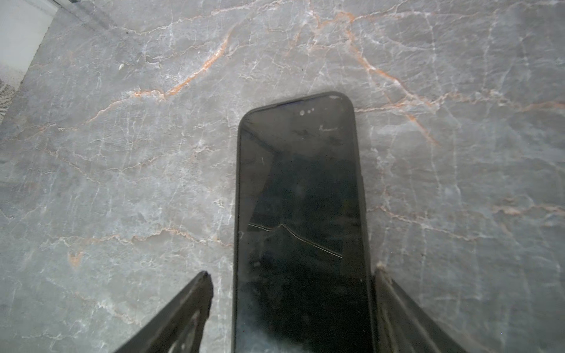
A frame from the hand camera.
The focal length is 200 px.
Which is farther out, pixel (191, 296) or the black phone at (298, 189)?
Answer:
the black phone at (298, 189)
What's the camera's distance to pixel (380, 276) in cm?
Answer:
8.8 centimetres
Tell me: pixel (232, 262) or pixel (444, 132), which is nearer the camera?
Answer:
pixel (444, 132)
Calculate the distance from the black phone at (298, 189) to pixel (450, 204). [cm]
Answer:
7.5 centimetres
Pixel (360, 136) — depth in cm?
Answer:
11.8 centimetres
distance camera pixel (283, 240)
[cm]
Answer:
11.1 centimetres
